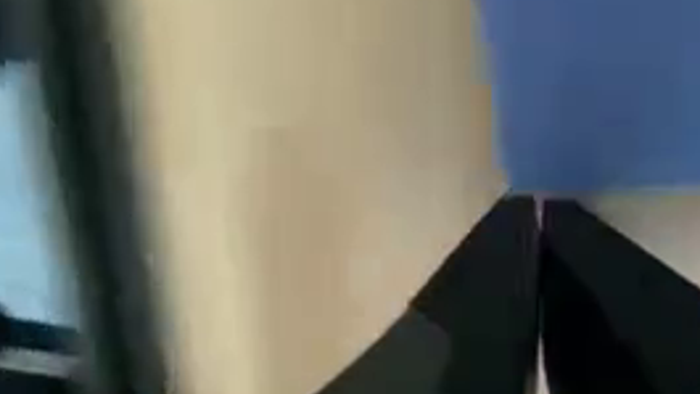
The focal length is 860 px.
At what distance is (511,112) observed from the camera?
0.338 ft

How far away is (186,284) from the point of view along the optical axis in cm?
13.5

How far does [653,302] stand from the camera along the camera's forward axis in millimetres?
73

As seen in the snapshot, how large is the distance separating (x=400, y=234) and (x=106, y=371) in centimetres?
5.9

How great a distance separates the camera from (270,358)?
0.133 meters

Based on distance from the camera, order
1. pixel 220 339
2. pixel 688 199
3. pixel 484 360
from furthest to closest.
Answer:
pixel 220 339
pixel 688 199
pixel 484 360

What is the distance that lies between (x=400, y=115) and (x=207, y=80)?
2.8 cm

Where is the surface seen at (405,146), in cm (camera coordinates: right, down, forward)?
(0.8, -0.7, 11.2)

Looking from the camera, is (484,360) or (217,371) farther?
(217,371)

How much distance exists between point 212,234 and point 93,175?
0.021 meters

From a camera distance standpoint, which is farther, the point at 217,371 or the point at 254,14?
the point at 217,371

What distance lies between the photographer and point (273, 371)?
5.27 inches

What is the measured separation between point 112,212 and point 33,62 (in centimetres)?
2.5

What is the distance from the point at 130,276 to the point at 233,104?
35 mm

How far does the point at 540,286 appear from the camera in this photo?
89 millimetres

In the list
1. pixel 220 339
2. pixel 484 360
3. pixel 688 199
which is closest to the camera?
pixel 484 360

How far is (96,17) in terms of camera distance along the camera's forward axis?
123 millimetres

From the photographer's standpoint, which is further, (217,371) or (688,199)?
(217,371)

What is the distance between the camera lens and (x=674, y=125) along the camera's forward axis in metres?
0.098

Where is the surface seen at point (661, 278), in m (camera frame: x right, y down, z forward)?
(0.029, 0.008, 0.077)

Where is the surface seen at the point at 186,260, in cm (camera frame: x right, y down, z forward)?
(-2.4, 0.9, 13.3)

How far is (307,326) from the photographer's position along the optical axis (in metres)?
0.128

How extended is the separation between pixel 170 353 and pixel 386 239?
44 millimetres
